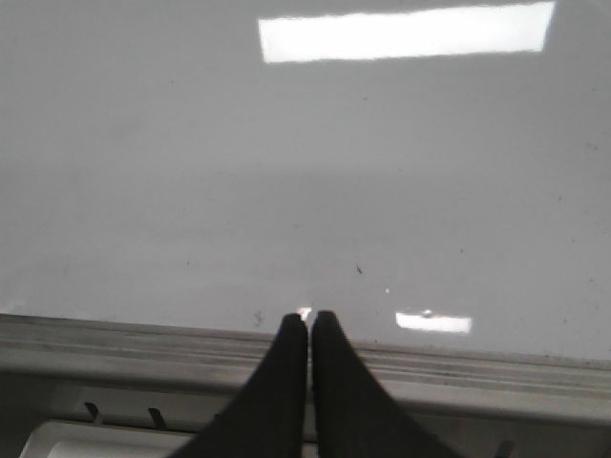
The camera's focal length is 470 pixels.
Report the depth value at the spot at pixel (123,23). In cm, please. 18.8 cm
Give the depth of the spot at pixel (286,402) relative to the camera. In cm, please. 7.5 cm
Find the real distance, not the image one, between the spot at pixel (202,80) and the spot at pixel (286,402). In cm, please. 14.2 cm
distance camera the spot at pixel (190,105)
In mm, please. 183 mm
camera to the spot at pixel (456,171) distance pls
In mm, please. 171 mm
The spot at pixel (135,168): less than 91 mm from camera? Nope
